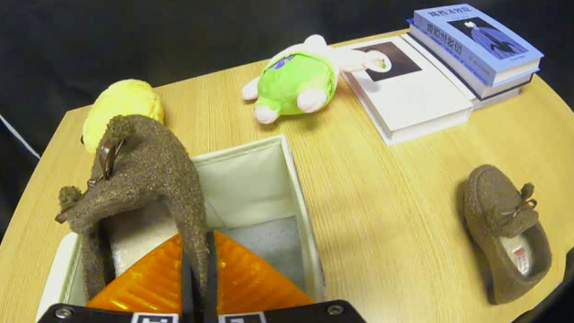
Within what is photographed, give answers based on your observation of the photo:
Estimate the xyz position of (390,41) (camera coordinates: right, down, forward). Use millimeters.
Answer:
(235, -267, 562)

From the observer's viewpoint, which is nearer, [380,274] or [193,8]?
[380,274]

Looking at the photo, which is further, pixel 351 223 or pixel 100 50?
pixel 100 50

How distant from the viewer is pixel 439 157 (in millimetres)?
405

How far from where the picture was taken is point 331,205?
0.39 meters

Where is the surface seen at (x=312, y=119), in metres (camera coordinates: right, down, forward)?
(0.043, -0.078, 0.496)

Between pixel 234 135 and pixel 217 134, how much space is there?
33 mm

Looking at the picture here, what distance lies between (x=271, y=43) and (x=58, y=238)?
2.230ft

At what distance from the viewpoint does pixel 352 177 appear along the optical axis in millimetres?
413

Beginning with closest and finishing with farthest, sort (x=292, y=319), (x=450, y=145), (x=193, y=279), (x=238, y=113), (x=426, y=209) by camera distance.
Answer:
(x=292, y=319)
(x=193, y=279)
(x=426, y=209)
(x=450, y=145)
(x=238, y=113)

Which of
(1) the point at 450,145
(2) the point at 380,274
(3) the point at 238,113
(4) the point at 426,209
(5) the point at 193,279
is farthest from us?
(3) the point at 238,113

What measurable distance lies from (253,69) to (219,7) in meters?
0.19

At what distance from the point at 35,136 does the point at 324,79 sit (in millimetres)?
935

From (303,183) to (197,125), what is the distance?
0.24 meters

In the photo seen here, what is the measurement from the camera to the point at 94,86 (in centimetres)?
68.7

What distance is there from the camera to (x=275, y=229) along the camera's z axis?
359 millimetres

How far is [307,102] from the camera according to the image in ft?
1.35

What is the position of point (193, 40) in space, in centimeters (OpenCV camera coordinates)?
(-22.0, -33.8, 65.0)

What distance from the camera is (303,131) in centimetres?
48.1

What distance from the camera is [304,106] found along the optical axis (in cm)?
41.5

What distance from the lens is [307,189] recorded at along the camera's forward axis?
1.340 ft

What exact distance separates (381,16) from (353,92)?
0.37m

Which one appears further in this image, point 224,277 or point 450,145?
point 450,145
